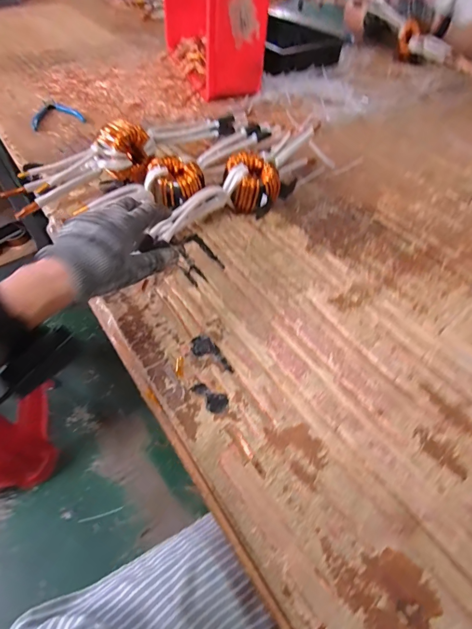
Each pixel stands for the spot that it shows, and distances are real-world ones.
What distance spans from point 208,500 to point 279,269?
0.961ft

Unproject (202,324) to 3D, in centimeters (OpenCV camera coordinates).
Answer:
(-4.0, 1.2, 41.2)

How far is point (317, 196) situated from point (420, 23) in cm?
89.2

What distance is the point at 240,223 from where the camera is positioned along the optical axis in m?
0.534

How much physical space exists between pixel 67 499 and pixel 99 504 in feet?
0.302

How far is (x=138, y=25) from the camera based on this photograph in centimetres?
122.6

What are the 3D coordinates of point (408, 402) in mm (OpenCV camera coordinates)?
(179, 91, 357)

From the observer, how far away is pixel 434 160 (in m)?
0.658

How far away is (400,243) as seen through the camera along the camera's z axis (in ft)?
1.678

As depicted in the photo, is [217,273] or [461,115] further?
[461,115]

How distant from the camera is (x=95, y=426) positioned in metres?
1.078

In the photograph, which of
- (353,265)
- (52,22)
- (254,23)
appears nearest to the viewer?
(353,265)

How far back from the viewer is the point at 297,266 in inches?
18.66

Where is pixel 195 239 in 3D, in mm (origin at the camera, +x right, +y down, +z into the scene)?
(-60, -111, 506)

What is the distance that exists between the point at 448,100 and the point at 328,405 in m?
0.893

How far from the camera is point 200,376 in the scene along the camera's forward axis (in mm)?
370

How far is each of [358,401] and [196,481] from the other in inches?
7.14

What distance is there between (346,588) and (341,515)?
49mm

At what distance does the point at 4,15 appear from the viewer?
1.275m

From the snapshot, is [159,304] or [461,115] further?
[461,115]

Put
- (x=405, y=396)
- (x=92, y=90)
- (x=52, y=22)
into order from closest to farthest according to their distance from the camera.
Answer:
(x=405, y=396), (x=92, y=90), (x=52, y=22)

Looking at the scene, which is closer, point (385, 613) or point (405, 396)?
point (385, 613)

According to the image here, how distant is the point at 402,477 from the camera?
31.4 centimetres
